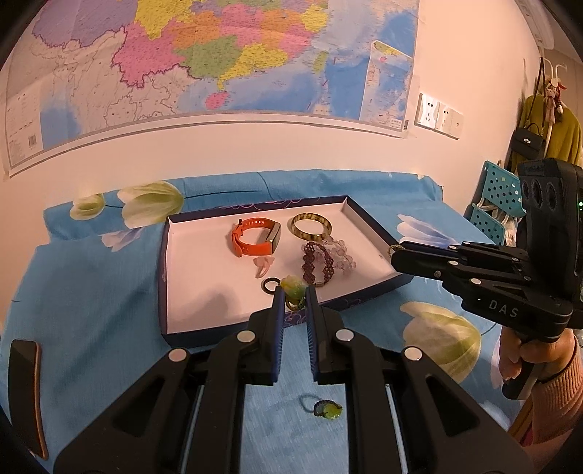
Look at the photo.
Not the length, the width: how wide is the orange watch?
6.1 cm
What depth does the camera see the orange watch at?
27.2 cm
